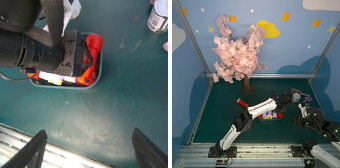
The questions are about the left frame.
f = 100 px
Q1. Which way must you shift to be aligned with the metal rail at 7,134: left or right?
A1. left

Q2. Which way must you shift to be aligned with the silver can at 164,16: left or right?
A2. right

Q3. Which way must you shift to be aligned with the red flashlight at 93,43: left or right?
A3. right

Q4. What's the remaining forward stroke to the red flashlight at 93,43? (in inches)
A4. around 8.0 inches

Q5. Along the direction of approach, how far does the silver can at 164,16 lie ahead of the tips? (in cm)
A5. around 23.8 centimetres

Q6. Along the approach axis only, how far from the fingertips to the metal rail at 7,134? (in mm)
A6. around 182 millimetres

